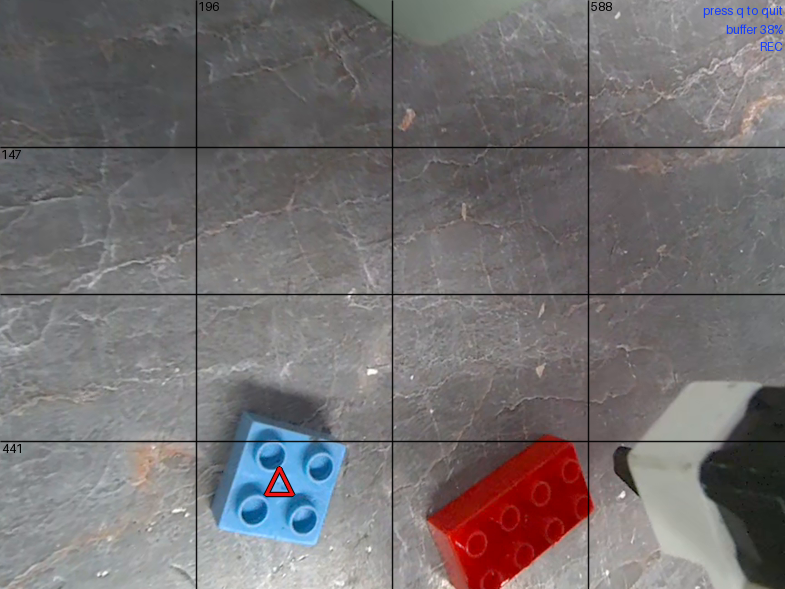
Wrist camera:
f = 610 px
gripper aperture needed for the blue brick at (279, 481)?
34 mm
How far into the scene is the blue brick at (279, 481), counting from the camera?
193 mm
